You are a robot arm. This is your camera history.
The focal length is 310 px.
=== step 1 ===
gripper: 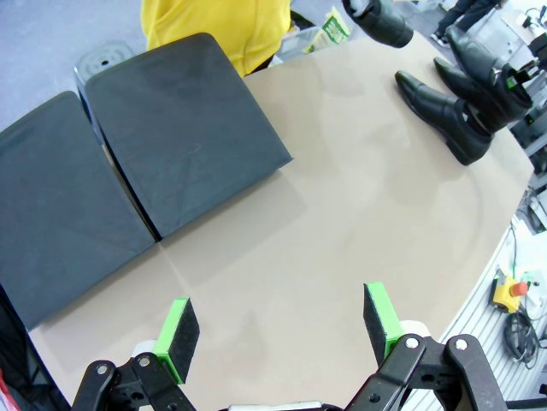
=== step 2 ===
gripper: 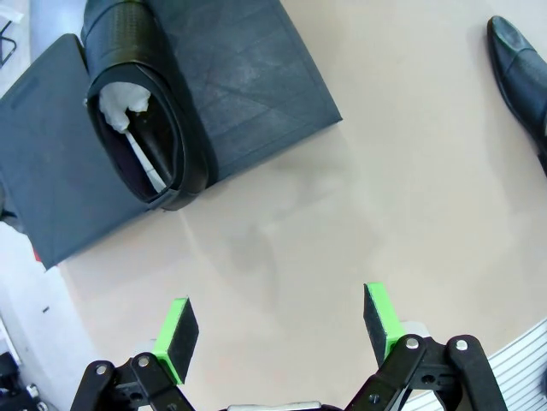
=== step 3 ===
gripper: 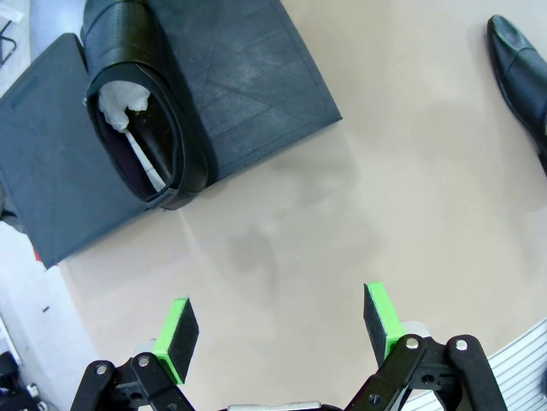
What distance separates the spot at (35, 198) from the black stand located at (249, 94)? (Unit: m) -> 0.310 m
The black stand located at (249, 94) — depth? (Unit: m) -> 0.296 m
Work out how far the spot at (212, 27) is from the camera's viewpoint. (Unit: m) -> 0.275 m
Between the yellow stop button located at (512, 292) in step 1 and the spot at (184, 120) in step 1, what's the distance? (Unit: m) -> 0.824 m
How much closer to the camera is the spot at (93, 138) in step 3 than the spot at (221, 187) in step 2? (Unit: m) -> 0.074 m
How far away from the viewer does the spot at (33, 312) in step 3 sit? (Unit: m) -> 1.498 m
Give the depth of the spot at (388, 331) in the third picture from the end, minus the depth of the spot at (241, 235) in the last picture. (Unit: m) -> -0.278 m
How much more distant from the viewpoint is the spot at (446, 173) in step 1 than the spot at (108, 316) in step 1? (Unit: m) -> 0.231 m
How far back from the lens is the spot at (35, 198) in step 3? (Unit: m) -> 0.325 m
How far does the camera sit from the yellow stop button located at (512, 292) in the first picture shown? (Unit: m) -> 0.610 m
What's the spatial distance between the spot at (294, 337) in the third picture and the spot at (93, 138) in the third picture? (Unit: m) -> 0.344 m
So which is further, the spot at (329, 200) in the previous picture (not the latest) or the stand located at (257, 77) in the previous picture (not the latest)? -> The spot at (329, 200) in the previous picture (not the latest)
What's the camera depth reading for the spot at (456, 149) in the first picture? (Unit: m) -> 0.602 m
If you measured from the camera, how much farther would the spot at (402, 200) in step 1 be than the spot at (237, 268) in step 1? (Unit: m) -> 0.107 m
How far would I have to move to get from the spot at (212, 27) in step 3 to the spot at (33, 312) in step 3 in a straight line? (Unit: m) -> 2.114 m
